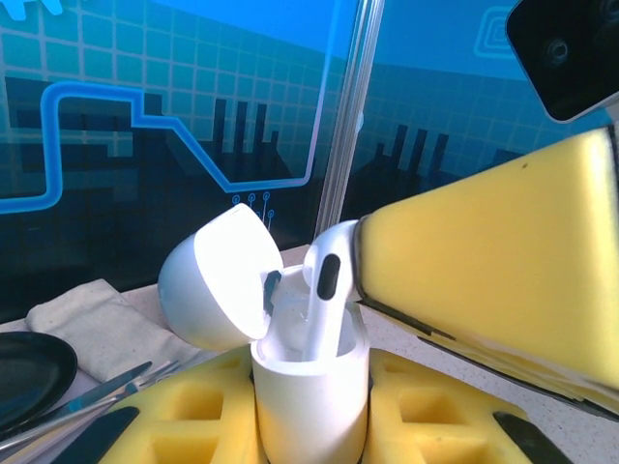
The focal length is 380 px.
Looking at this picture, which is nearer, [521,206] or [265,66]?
[521,206]

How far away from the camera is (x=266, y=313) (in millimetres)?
69

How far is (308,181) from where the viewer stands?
2.663ft

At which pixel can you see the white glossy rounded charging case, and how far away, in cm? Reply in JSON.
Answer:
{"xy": [309, 406], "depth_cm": 6.0}

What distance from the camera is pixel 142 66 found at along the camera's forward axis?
1.598ft

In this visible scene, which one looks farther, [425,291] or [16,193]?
[16,193]

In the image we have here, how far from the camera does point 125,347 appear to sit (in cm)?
42.9

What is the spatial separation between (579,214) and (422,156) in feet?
2.362

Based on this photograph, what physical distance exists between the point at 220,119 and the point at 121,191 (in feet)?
0.619

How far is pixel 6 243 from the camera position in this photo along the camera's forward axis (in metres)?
0.441

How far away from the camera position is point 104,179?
0.500 meters

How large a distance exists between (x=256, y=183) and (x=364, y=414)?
0.659m

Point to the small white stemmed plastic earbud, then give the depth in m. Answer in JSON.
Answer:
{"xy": [327, 290], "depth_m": 0.064}

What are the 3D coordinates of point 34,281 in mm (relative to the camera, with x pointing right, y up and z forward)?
(-353, -65, 477)

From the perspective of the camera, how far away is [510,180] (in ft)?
0.174

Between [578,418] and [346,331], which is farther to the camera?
[578,418]

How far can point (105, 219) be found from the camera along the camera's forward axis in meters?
0.519

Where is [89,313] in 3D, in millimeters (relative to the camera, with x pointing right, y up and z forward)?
(-270, -101, 458)
